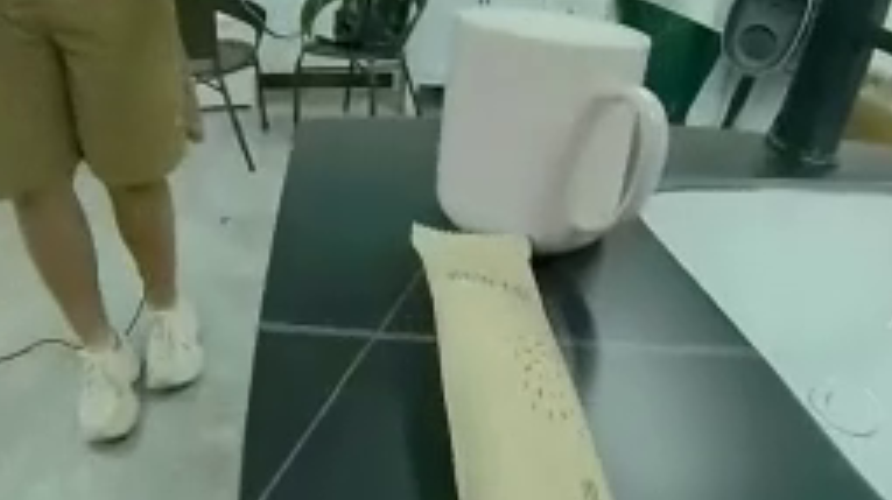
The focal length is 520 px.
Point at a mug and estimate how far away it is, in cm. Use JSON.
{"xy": [543, 134], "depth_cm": 19.4}
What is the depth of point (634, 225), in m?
0.271
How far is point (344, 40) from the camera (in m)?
2.007
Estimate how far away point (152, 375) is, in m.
1.016
